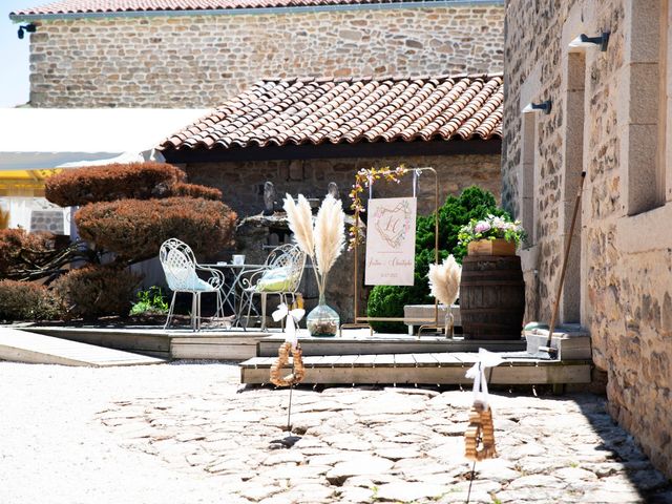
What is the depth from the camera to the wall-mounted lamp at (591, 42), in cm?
641.4
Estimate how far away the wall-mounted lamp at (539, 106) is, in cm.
868.8
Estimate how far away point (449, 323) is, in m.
8.742
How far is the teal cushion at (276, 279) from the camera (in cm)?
1060.2
